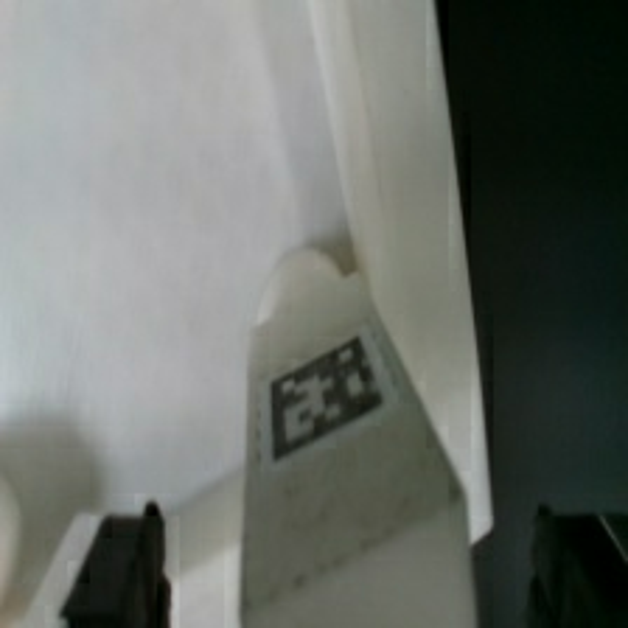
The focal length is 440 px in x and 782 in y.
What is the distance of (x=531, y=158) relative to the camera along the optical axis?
15.2 centimetres

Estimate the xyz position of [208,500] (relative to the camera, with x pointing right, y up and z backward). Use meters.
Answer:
(-0.036, -0.035, -0.144)

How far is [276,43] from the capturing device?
0.133 m

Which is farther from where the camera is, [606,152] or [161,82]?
[606,152]

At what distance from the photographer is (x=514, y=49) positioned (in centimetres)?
14.6

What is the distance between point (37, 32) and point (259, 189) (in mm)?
65

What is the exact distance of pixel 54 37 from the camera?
123mm

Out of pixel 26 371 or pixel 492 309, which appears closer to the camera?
pixel 26 371

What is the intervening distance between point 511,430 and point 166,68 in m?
0.137

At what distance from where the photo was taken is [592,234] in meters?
0.160

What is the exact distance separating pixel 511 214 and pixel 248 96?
0.092m

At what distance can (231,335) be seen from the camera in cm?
14.1

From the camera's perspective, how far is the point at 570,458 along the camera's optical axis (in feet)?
0.560

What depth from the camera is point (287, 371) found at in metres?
0.096

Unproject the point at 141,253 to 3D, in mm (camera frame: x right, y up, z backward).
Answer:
(-53, 9, -134)

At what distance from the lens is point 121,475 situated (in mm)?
141

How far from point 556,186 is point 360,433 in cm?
11.5

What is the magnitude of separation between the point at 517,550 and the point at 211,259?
131 millimetres

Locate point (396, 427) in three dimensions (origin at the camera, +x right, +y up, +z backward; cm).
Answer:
(1.3, -1.1, -7.4)

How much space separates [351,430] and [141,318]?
85 mm

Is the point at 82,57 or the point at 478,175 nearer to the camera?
the point at 82,57
